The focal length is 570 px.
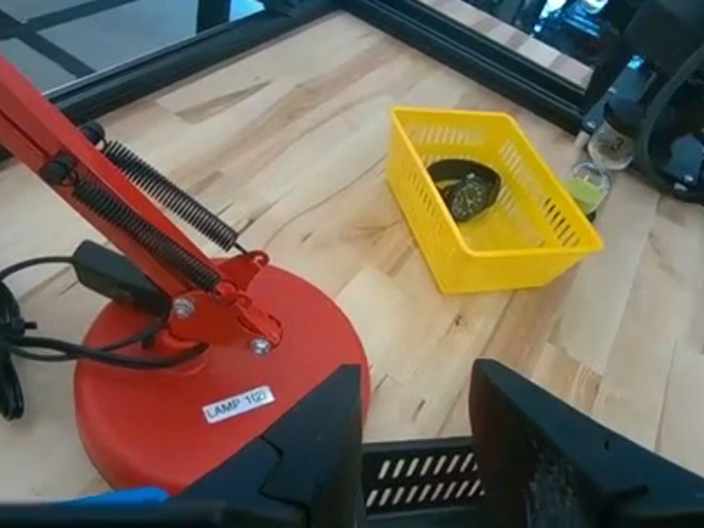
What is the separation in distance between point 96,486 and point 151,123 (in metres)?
0.28

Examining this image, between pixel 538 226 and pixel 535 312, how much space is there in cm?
7.0

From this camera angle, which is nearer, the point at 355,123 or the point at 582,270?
the point at 582,270

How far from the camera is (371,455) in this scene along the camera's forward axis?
24.1 centimetres

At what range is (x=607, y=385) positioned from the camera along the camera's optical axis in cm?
37.1

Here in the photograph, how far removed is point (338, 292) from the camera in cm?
36.9

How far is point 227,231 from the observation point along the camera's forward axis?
0.762ft

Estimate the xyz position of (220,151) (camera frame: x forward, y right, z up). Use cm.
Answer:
(43.6, -9.9, 8.5)

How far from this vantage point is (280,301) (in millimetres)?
318

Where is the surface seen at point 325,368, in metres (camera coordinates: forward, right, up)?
(0.296, -0.014, -0.055)

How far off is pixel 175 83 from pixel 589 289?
0.38 meters

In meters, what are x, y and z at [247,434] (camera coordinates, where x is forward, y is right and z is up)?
(0.261, -0.049, -0.079)

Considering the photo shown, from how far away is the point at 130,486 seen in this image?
0.799ft

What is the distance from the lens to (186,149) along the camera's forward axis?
0.43 metres

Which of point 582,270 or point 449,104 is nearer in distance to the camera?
point 582,270

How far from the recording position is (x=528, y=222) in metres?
0.44

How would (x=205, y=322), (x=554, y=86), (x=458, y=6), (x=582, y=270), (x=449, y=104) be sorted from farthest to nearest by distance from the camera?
(x=458, y=6) > (x=554, y=86) > (x=449, y=104) > (x=582, y=270) > (x=205, y=322)

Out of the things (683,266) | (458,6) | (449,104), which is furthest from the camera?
(458,6)

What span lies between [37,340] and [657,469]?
0.27 meters

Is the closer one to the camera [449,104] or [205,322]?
[205,322]

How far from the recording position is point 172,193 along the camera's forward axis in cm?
22.8

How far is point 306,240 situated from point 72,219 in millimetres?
147

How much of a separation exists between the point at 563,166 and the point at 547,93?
4.13 inches
